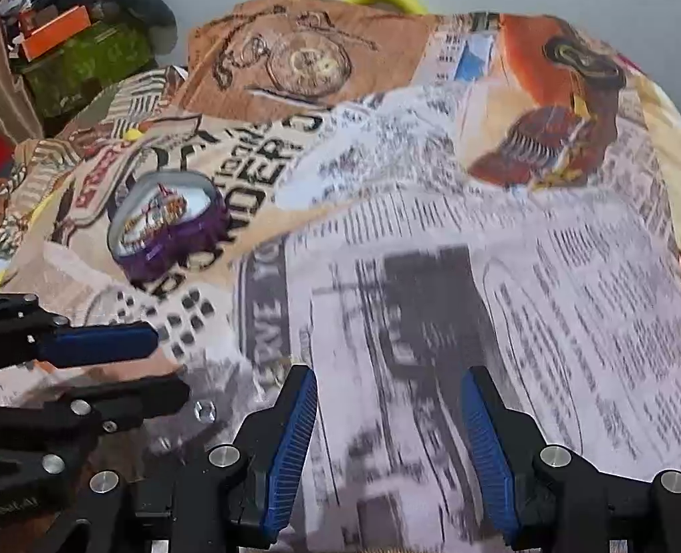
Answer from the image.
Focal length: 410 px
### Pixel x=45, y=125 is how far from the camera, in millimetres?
Estimated at 1457 millimetres.

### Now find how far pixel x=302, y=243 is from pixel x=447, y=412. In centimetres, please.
Somewhere around 13.0 centimetres.

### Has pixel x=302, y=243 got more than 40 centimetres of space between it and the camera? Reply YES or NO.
NO.

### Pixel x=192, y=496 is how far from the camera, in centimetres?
It's roughly 6.7 centimetres from the lens.

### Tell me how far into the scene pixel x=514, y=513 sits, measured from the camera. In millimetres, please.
Around 63 millimetres.

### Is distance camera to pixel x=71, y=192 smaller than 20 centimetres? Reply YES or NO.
NO.

